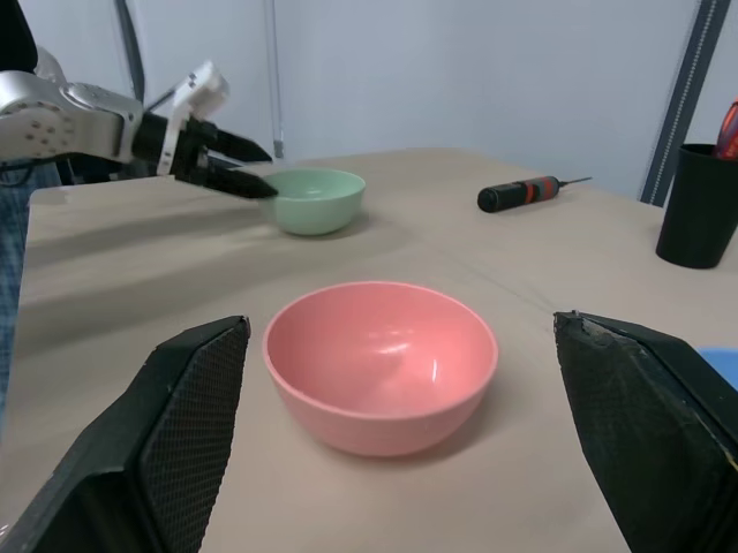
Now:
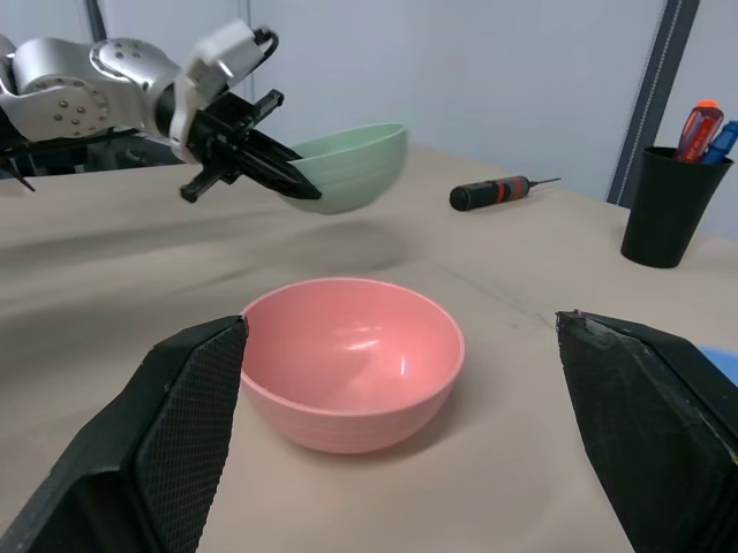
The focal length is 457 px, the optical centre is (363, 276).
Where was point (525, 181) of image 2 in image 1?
[554, 181]
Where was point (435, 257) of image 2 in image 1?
[464, 259]
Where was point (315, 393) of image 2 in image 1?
[347, 396]
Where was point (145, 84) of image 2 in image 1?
moved
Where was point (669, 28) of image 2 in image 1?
[707, 19]
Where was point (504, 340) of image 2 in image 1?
[536, 343]
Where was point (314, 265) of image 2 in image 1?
[343, 268]
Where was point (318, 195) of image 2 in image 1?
moved
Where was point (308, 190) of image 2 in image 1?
moved
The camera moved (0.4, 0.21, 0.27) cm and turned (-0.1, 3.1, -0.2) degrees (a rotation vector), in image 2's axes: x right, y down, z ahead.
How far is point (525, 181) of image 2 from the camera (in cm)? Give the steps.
Match in image 1: (554, 181)
Lens distortion: small
With the camera's turn undone = (554, 181) rotated by (0.1, -3.1, 0.2) degrees = (526, 183)
Shift in y = 183 - 181 = 2 px, too small to triangulate
Depth by eye ~ 65.8 cm
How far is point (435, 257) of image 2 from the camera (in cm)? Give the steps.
Match in image 1: (464, 259)
Lens distortion: small
With the camera's turn undone = (464, 259) rotated by (0.1, -3.1, 0.2) degrees = (438, 259)
Shift in x = 438 - 435 = 3 px, too small to triangulate
Depth by eye ~ 47.3 cm
